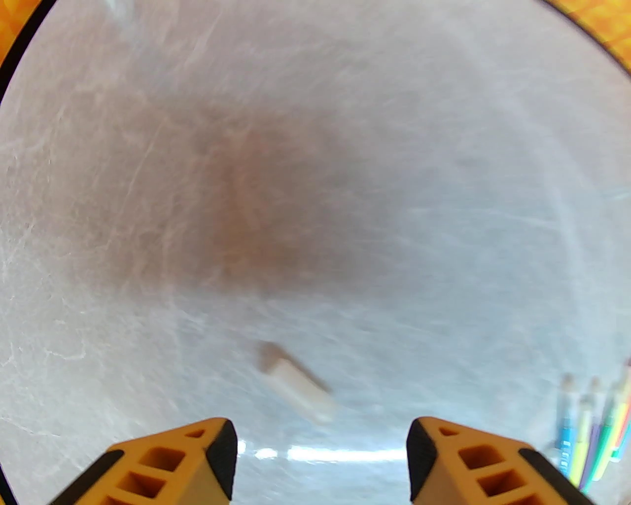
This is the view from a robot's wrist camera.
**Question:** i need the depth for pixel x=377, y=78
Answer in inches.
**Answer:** About 6.3 in

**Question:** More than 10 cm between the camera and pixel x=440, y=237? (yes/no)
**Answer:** Yes

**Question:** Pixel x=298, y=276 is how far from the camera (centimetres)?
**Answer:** About 15.7 cm

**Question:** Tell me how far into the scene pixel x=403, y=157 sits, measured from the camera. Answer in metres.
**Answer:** About 0.163 m

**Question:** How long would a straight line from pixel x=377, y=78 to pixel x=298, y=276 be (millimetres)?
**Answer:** About 118 mm

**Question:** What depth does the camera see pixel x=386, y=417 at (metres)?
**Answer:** About 0.163 m

